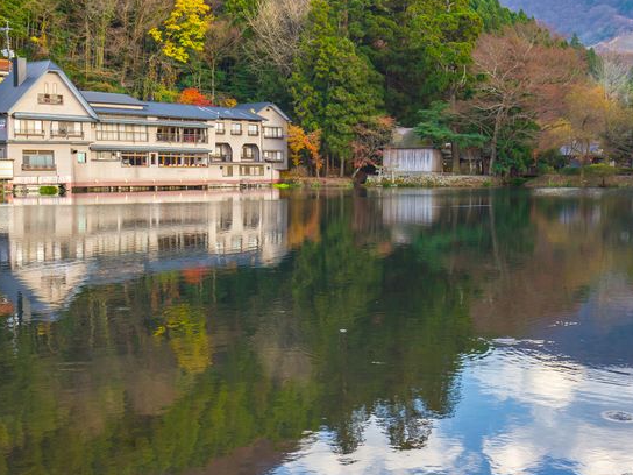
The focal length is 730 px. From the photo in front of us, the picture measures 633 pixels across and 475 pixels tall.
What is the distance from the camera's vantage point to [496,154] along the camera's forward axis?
5888 cm

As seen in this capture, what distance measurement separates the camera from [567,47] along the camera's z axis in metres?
71.1

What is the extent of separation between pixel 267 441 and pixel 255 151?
53696mm

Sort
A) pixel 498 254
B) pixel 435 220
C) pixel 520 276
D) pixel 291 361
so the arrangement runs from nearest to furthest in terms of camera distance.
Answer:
pixel 291 361, pixel 520 276, pixel 498 254, pixel 435 220

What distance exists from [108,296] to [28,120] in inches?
1415

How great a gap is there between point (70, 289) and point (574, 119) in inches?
1938

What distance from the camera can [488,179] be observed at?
58509mm

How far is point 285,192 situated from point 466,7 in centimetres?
2670

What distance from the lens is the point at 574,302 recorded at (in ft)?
36.0

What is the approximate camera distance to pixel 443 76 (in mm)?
58389

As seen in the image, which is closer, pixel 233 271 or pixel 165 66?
pixel 233 271

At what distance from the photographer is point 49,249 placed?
630 inches

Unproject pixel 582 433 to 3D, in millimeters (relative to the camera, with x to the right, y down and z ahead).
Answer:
(2119, 1563, 5974)

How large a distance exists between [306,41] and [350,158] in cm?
985

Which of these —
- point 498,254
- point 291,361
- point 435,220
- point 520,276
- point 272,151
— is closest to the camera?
point 291,361

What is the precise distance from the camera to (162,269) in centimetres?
1357

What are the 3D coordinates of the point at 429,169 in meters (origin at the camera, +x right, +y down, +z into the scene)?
(9.04, -5.44, 58.74)

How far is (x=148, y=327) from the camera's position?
9133 mm

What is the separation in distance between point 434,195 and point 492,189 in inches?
385

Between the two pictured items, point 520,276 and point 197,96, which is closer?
point 520,276

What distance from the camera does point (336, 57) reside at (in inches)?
2166

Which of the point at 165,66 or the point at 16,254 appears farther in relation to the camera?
the point at 165,66

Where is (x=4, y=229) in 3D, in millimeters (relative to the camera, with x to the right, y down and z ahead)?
(-8788, -212, 20360)
